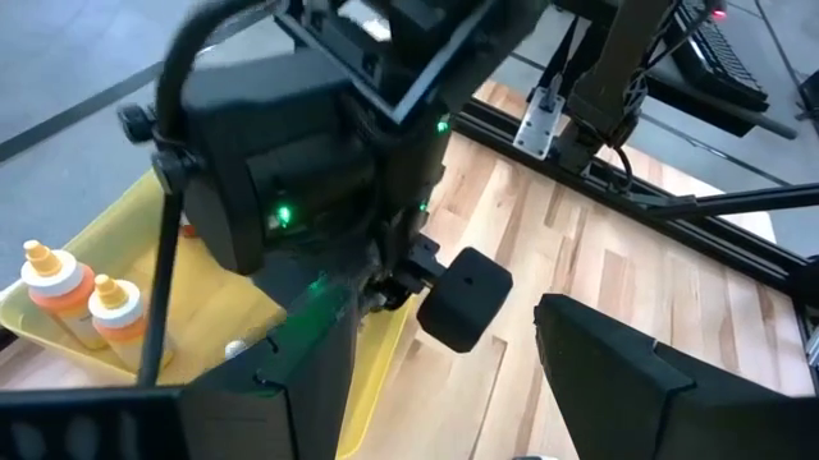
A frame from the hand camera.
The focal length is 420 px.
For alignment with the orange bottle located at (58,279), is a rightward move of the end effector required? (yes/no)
no
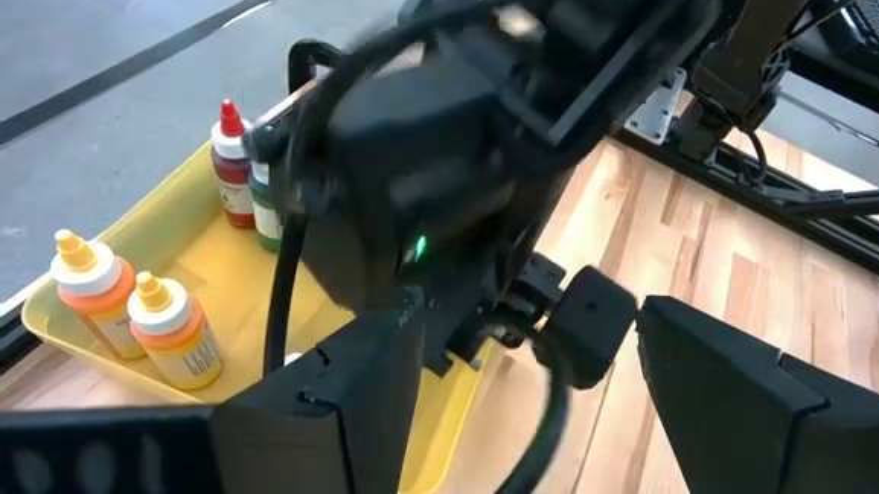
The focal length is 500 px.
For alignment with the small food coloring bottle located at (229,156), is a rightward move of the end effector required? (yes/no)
no
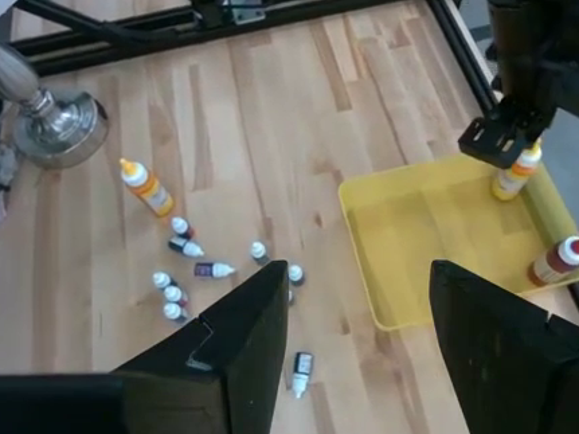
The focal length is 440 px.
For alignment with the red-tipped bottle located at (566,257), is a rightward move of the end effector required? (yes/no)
yes
